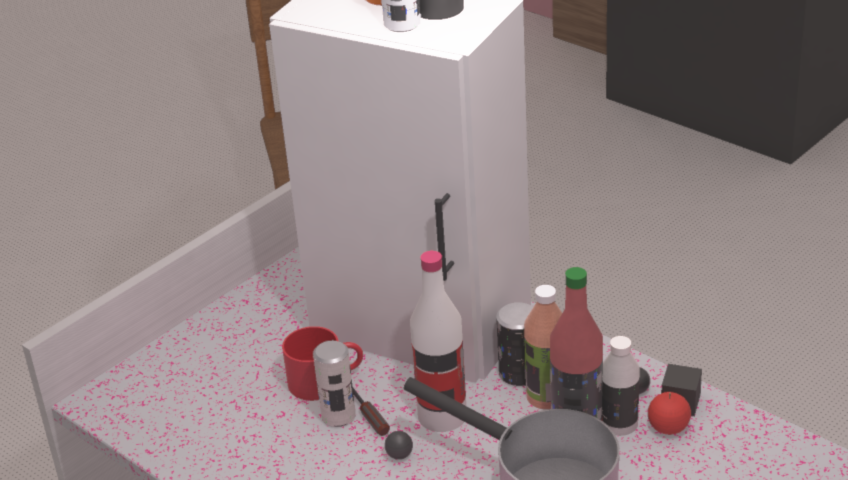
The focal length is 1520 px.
(1) Is the block at x=683, y=383 or is pixel x=531, y=110 the farther one from the camera?
Solution: pixel x=531, y=110
(2) Between the block at x=683, y=383 and pixel x=232, y=337, what's the distance? Give it in centimetres. Digits only.
Solution: 75
(3) distance the bottle at x=540, y=346 and pixel x=679, y=395
Give it in centimetres. Digits only.
Solution: 22
(4) How far from the camera would you say the bottle at x=540, y=346 is? Give it in centimetres. Digits only.
Solution: 227
